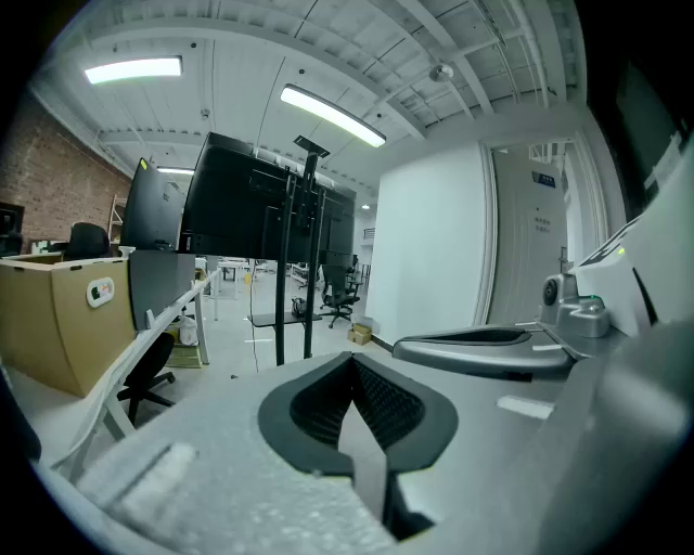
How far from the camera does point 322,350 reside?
5.619 feet

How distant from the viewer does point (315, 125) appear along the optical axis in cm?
169.1

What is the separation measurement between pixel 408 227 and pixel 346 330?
1.666 m

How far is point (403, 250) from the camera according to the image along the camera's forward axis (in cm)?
177.5

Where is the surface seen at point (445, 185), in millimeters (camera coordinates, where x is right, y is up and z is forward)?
(973, 881, 1371)

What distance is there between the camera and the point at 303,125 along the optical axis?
1687 millimetres

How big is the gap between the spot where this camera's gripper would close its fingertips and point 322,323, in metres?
2.522

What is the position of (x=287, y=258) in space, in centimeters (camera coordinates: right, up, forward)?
(-35.1, 9.1, 92.4)

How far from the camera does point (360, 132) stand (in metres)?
1.390

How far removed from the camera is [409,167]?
1.718 m

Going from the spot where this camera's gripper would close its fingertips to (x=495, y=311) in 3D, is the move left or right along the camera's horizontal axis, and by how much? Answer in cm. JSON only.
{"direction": "right", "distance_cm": 115.9}

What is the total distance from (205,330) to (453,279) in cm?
280.2

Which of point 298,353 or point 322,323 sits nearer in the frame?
point 298,353

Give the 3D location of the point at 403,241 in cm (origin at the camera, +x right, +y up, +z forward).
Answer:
(64.2, 37.4, 178.4)

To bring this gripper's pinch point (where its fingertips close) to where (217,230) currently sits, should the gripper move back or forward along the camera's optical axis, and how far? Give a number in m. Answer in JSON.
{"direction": "forward", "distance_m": 0.553}

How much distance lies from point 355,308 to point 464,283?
2.121m

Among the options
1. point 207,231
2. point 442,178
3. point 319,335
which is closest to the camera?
point 207,231

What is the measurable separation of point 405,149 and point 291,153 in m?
1.854

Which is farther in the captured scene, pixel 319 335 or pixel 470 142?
pixel 319 335

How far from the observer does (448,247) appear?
1.355 metres

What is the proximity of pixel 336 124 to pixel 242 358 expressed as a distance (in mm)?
2488

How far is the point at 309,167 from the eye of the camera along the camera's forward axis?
2.968ft

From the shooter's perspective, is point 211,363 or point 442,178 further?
point 442,178

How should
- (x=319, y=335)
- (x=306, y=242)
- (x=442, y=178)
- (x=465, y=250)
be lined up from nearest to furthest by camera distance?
1. (x=306, y=242)
2. (x=465, y=250)
3. (x=442, y=178)
4. (x=319, y=335)

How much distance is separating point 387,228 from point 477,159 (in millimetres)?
1241

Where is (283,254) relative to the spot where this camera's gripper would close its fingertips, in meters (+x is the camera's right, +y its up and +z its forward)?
(-0.349, 0.158, 0.720)

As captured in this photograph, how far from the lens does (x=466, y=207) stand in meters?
1.204
